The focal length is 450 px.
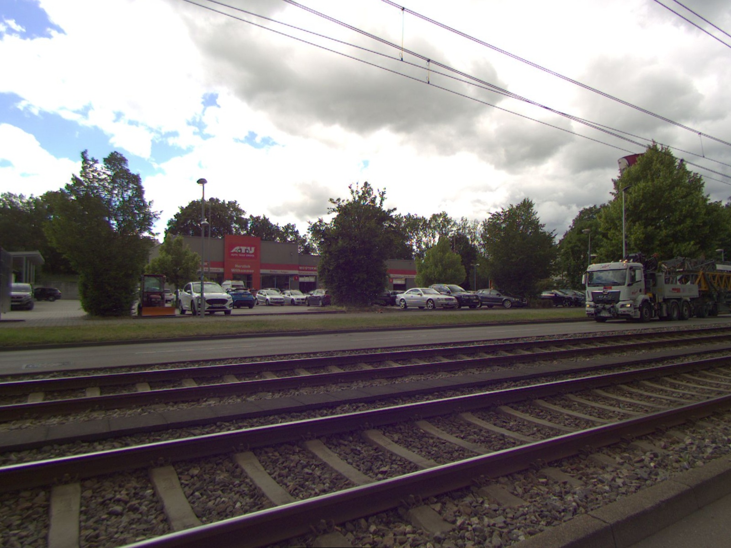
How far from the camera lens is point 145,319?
15.9 metres

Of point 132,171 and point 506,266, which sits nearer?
point 132,171

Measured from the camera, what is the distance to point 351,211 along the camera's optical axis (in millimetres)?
26805

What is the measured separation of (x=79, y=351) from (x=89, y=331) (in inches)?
130

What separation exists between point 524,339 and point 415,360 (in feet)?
13.2

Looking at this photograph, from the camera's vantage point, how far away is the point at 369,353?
9.00 m

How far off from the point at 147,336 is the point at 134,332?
49 cm

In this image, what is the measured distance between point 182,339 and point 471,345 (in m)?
8.57

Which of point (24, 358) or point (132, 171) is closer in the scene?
point (24, 358)

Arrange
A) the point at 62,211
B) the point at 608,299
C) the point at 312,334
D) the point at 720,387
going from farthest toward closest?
the point at 608,299 > the point at 62,211 > the point at 312,334 > the point at 720,387

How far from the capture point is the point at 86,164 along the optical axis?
1910cm

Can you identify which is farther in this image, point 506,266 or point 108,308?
point 506,266

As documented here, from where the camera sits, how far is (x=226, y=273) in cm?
5986

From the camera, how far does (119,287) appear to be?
18447 millimetres

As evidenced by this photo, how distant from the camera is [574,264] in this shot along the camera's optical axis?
1997 inches

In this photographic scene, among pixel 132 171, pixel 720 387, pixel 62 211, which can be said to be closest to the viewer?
pixel 720 387

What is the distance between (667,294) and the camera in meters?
28.6

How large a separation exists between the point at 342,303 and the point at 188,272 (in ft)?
49.9

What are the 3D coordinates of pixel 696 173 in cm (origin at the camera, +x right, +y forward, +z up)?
(2371, 3383, 695)

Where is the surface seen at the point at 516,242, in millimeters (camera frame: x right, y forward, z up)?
(11228, 34382, 2246)

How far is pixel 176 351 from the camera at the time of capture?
997 centimetres

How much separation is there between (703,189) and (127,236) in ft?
120

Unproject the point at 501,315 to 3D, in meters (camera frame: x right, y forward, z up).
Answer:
(6.96, 23.49, -2.04)
